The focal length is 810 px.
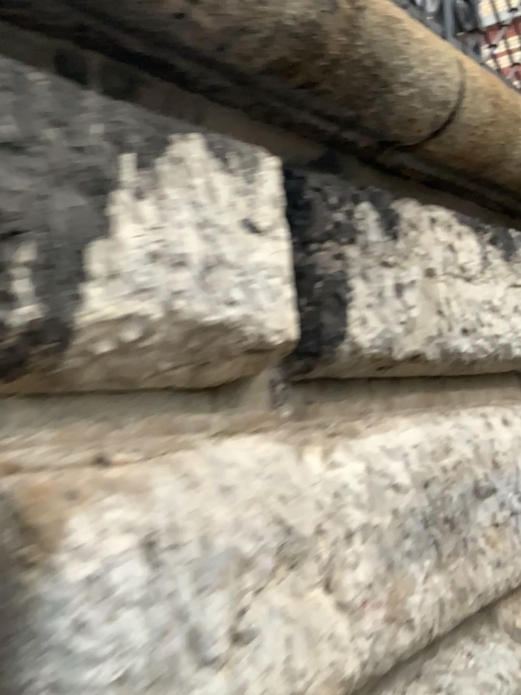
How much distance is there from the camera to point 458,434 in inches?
58.0

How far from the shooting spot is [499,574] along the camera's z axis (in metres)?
1.57

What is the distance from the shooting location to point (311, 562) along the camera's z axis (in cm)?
105

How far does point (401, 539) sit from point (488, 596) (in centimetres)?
39

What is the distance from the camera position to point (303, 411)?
123 centimetres

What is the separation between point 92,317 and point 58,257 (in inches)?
2.8

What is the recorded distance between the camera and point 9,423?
0.82m

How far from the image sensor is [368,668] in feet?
3.68

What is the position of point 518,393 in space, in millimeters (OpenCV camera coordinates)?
(626, 110, 1964)

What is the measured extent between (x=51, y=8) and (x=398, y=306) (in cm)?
75

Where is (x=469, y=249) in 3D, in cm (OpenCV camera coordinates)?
(43, -20, 165)

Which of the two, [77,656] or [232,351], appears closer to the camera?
[77,656]

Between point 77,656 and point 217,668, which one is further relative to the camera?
point 217,668

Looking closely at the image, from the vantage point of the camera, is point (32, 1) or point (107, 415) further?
point (107, 415)

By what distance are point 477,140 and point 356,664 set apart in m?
0.99

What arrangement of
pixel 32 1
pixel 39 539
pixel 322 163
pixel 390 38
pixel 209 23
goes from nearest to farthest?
pixel 39 539 → pixel 32 1 → pixel 209 23 → pixel 390 38 → pixel 322 163

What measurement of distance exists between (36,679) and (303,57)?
0.81 m

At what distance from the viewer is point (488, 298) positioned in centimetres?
168

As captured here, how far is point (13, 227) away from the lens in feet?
2.44

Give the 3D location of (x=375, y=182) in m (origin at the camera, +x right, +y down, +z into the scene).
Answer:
(0.21, -0.31, 1.49)

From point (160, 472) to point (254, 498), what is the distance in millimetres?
147

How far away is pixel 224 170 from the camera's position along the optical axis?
1014 millimetres

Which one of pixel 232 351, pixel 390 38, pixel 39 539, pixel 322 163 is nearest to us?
pixel 39 539
